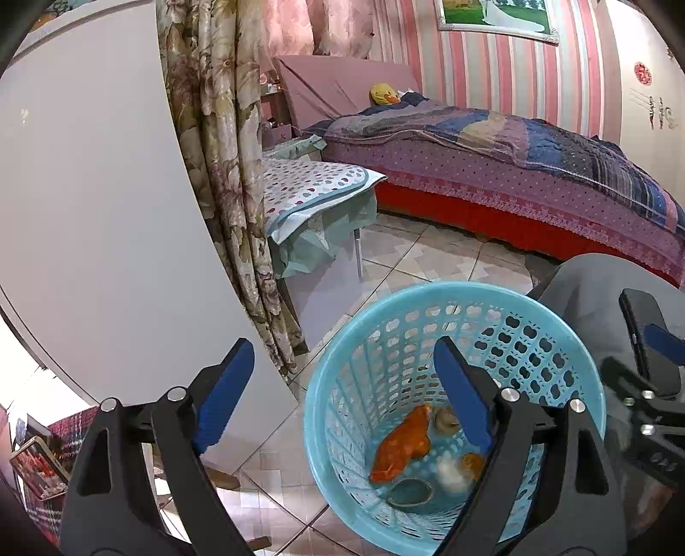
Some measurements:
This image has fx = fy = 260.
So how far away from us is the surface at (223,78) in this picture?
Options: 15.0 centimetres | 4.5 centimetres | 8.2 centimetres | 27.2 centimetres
27.2 centimetres

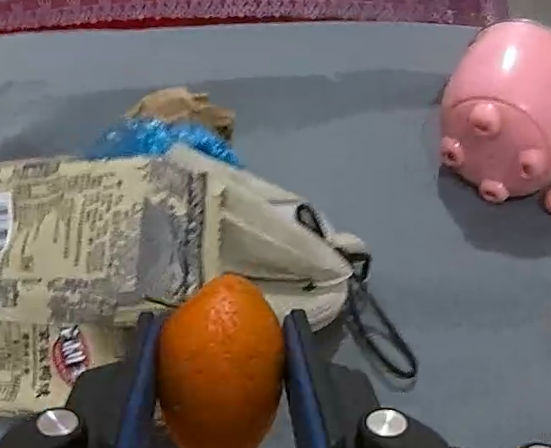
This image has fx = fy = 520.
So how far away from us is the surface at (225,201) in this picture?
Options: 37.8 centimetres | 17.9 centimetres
17.9 centimetres

